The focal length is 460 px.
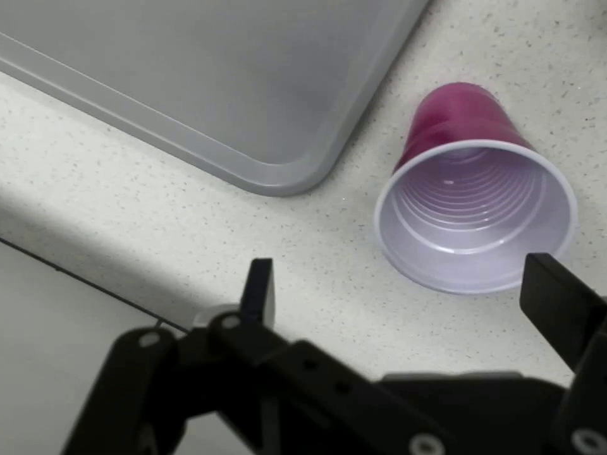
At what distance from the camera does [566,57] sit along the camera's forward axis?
0.276 m

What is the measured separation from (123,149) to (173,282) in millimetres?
150

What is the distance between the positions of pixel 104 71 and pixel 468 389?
35.3cm

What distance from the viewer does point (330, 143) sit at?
13.38 inches

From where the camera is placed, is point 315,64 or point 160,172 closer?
point 315,64

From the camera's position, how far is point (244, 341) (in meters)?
0.108

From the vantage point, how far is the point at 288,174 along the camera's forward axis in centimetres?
36.3

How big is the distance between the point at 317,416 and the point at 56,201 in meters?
0.440

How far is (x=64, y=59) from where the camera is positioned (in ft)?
1.166

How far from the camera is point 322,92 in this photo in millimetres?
324

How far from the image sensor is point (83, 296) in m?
0.488

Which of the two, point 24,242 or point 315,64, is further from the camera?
point 24,242

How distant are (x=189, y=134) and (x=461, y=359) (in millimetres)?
326

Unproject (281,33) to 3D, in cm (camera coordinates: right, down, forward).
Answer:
(-1.5, -12.9, 30.7)

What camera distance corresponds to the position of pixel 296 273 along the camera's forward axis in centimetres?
43.2

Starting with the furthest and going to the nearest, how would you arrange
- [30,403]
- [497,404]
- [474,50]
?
[30,403] > [474,50] > [497,404]

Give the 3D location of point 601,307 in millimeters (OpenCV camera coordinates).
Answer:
(79, 21, 122)

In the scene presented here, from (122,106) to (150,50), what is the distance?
0.054 m

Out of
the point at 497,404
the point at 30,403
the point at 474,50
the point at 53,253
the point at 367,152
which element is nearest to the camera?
the point at 497,404

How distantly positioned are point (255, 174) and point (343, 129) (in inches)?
3.21

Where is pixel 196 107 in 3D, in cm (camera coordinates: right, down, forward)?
(-8.0, -9.1, 35.2)

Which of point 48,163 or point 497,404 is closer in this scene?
point 497,404

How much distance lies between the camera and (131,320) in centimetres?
49.5
